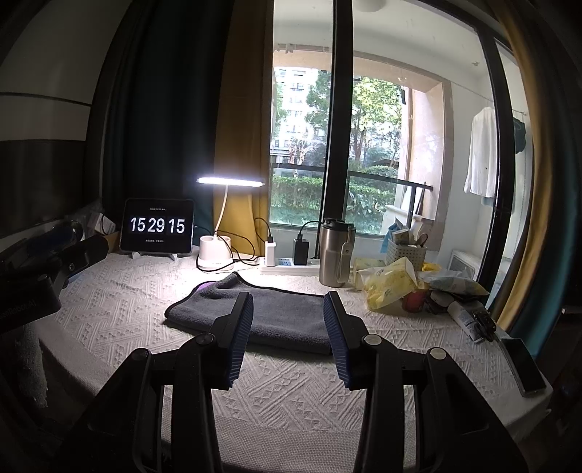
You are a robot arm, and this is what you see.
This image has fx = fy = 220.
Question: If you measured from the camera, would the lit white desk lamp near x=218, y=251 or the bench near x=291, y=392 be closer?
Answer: The bench is nearer the lens.

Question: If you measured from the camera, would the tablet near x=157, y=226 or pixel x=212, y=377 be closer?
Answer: Pixel x=212, y=377 is nearer the lens.

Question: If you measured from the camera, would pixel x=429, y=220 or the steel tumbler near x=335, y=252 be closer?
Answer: The steel tumbler near x=335, y=252 is nearer the lens.

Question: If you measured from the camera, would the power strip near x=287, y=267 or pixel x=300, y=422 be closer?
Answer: Pixel x=300, y=422 is nearer the lens.

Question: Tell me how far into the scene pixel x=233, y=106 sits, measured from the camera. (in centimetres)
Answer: Maybe 54.5 centimetres.

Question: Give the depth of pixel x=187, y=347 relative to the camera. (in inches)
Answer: Maybe 2.9 inches.

